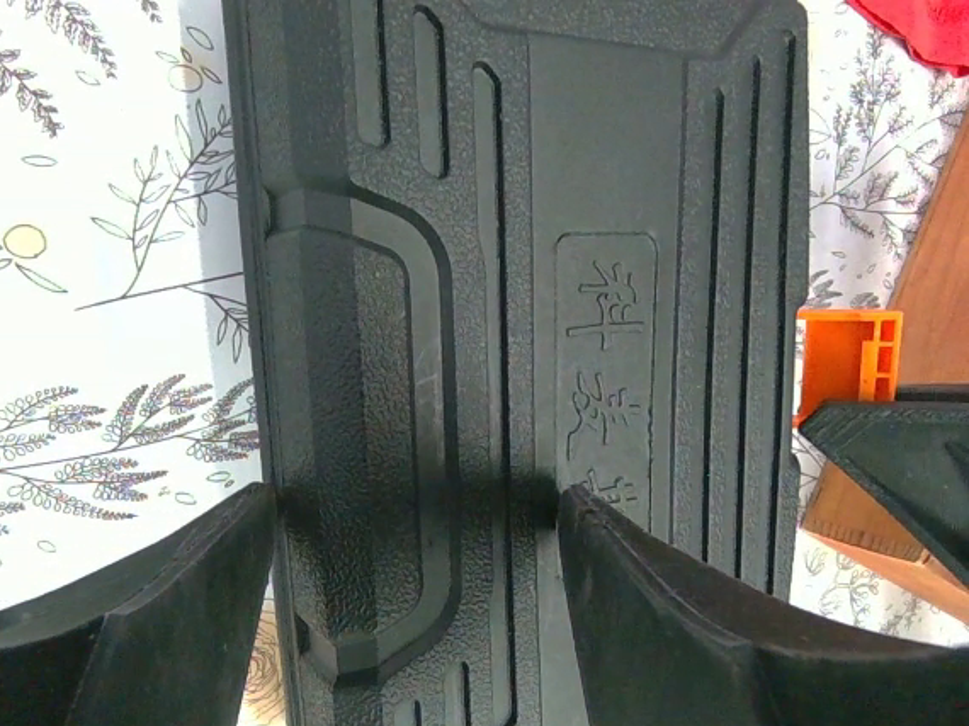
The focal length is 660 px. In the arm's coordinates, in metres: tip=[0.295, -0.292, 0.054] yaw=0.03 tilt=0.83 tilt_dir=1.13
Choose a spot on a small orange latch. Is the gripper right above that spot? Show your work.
Small orange latch: pixel (854, 344)
Going straight down, the gripper lands at: (412, 499)
Offset right in the picture ~ 0.137 m
Offset up in the picture ~ 0.032 m
Picture right, in the arm's axes = (cos(yaw), sin(yaw)) = (cos(0.03), sin(0.03)) = (1.000, 0.030)
Picture up, in the arm's axes = (-sin(yaw), cos(yaw)) = (-0.030, 1.000)
Move = offset right * picture right + offset up * picture up = 0.137 * (1.000, 0.030) + 0.032 * (-0.030, 1.000) = (0.136, 0.036) m
Target = tip + move = (0.295, -0.292) + (0.136, 0.036) = (0.431, -0.256) m
Distance to move = sqrt(0.136**2 + 0.036**2) = 0.141 m
Lined up (within 0.02 m)? 0.141 >= 0.02, so no
